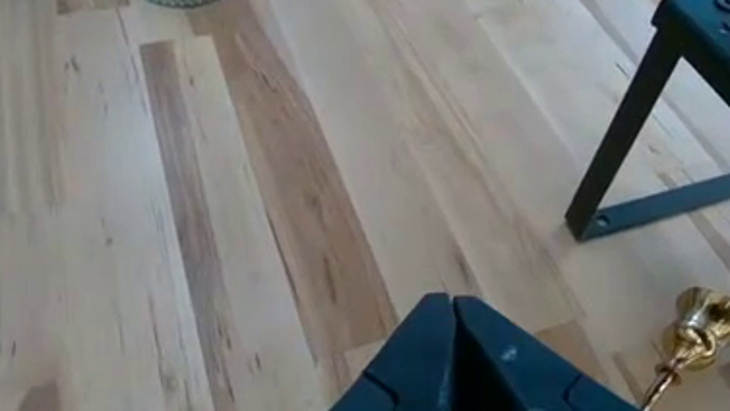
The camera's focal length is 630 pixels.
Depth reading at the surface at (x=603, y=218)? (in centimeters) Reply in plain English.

Estimated at 33 cm.

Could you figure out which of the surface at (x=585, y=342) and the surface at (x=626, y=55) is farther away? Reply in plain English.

The more distant is the surface at (x=626, y=55).

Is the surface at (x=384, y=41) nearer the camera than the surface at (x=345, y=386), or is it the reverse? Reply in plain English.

Should be the surface at (x=345, y=386).

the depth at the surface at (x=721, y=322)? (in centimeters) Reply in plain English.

28 cm.

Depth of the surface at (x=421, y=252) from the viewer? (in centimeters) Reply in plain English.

Its depth is about 31 cm.

